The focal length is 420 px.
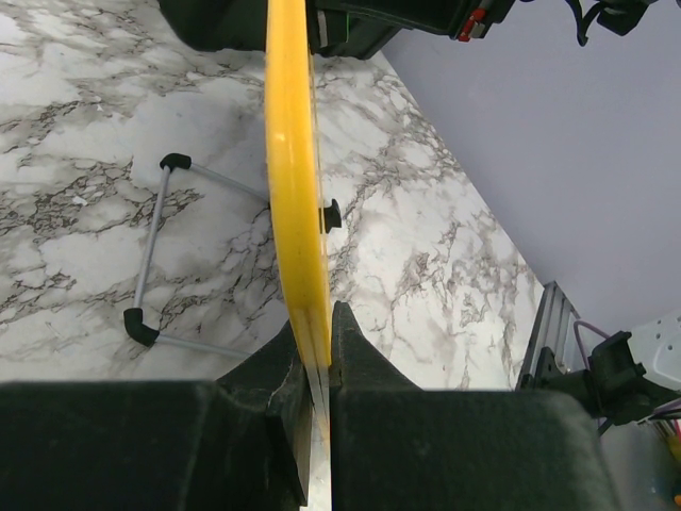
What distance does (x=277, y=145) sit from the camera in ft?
0.21

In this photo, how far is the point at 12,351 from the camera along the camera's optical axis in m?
0.21

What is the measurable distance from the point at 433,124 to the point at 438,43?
0.457 ft

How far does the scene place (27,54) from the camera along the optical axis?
0.29m

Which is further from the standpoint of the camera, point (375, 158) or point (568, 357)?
point (568, 357)

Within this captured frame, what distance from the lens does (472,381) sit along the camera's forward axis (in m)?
0.48

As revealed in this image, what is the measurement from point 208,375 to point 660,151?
0.74 metres

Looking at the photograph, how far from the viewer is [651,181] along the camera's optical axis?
2.188ft

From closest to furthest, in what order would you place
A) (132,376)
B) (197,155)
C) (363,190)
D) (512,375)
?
(132,376), (197,155), (363,190), (512,375)

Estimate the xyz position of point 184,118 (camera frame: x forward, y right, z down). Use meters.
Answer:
(0.362, -0.139, -0.124)

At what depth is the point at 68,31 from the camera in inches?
12.65

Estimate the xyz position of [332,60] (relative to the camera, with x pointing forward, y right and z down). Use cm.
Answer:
(61.6, -1.6, -29.8)

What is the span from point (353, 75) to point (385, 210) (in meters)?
0.26

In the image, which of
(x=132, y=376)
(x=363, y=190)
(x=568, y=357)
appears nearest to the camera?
(x=132, y=376)

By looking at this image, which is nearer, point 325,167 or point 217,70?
point 217,70

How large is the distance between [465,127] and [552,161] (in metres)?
0.17

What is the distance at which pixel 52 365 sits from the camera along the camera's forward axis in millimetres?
218

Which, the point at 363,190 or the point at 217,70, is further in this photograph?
the point at 363,190

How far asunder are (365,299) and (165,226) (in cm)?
20.0

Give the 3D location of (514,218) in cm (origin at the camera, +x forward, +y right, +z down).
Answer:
(79.6, 32.8, -8.0)

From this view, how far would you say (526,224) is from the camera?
2.589 feet

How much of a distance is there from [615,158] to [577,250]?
0.571ft

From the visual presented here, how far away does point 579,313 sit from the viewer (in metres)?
0.81
